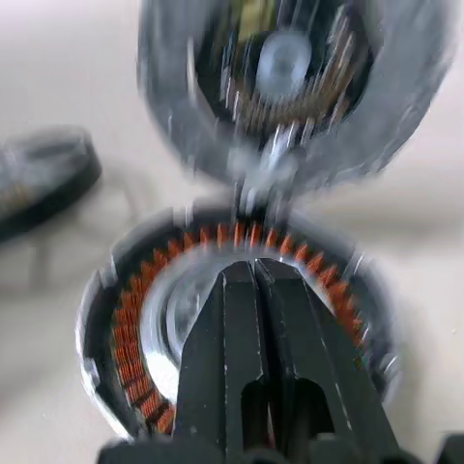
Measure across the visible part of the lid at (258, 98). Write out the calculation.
Actual span ≈ 8.7 cm
Opposite edges: (146, 98), (431, 98)
Apparent span = 431 - 146 = 285 px
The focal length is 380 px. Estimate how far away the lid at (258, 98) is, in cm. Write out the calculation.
Depth = focal length · actual span / apparent span = 380 · 8.7 / 285 = 11.6 cm
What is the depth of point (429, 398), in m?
0.12
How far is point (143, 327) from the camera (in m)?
0.11
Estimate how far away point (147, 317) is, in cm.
10.9
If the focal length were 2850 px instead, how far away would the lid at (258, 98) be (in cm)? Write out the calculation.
Depth = focal length · actual span / apparent span = 2850 · 8.7 / 285 = 87.0 cm
